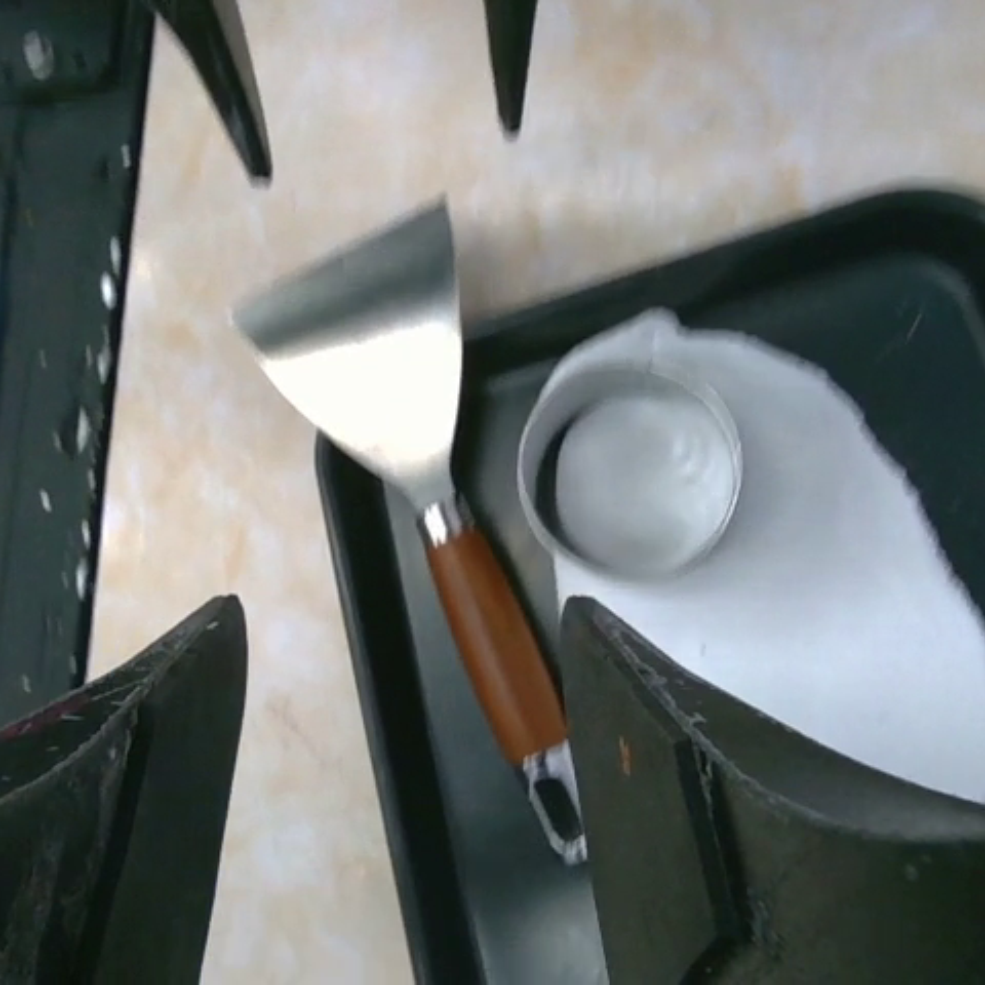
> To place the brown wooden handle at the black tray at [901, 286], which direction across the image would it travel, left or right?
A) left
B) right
B
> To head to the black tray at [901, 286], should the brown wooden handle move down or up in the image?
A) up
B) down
A
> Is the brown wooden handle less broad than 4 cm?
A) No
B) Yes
B
